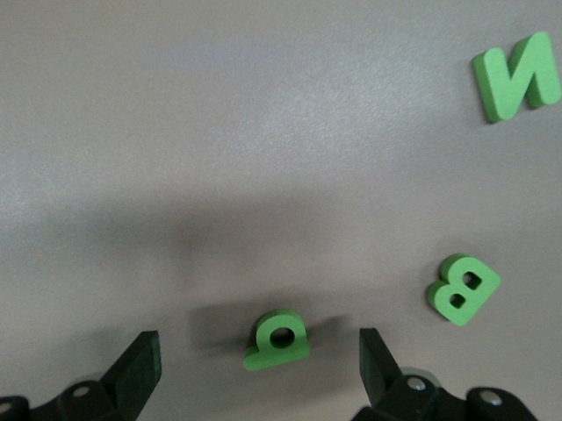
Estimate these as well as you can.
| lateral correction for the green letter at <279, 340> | 0.9 cm to the right |
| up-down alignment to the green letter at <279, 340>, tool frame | 0.3 cm down |
